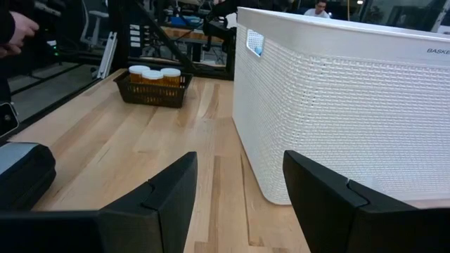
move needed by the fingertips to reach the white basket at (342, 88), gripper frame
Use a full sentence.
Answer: The fingertips will meet the white basket at (342, 88) after a gripper-frame move of 9.8 centimeters right, 1.5 centimeters up and 11.0 centimeters forward.
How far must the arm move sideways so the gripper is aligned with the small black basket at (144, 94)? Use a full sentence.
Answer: Relative to the jaws, the side-to-side position of the small black basket at (144, 94) is 17.9 centimeters left.
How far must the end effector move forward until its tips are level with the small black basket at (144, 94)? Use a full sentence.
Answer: Counting only the direction the gripper points, the small black basket at (144, 94) is ahead of the jaw tips by 38.4 centimeters.
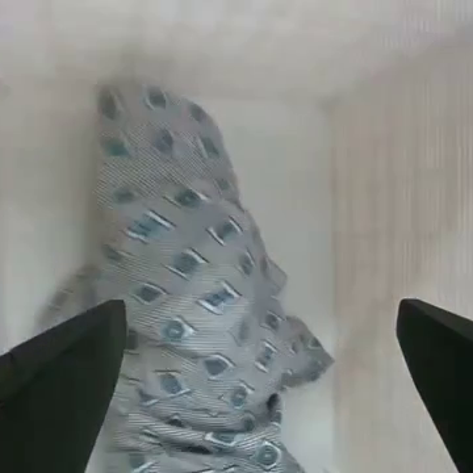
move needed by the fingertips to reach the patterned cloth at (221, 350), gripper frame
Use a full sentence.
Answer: The fingertips will meet the patterned cloth at (221, 350) after a gripper-frame move of 1.4 centimeters left, 8.0 centimeters down and 10.1 centimeters forward.
